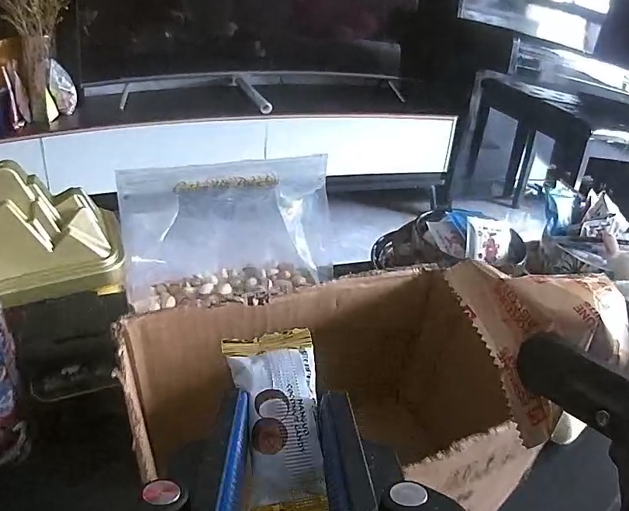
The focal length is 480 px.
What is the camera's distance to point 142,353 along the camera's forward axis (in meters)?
0.275

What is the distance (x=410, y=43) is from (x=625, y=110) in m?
0.974

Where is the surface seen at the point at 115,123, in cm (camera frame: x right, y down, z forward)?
(-53.8, -36.9, 119.4)

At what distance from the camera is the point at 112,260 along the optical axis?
0.401 m

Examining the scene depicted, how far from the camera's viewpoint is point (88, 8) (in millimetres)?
1214

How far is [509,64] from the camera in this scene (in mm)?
1327

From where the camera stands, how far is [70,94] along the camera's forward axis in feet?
4.121

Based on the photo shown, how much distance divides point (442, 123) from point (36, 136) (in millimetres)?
1253

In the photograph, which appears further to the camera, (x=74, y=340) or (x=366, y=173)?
(x=366, y=173)

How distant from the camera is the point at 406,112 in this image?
4.895 feet

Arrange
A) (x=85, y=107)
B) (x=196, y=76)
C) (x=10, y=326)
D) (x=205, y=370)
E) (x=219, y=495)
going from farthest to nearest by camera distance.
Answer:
(x=196, y=76) → (x=85, y=107) → (x=10, y=326) → (x=205, y=370) → (x=219, y=495)

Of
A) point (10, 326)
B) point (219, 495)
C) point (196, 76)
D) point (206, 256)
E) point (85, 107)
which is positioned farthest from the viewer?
point (196, 76)

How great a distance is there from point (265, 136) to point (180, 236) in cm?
96.6

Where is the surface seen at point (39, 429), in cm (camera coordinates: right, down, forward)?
(-22.7, 14.2, 32.8)

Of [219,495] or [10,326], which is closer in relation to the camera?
[219,495]

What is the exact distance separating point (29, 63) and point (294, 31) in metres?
0.866

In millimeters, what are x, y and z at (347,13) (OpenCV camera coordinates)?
(127, -849, 1518)

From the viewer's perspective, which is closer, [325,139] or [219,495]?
[219,495]

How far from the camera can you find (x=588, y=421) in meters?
0.109

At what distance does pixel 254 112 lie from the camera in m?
1.335

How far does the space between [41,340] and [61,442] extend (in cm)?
9.0

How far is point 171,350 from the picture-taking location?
28.4cm

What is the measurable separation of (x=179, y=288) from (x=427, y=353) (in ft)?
0.853
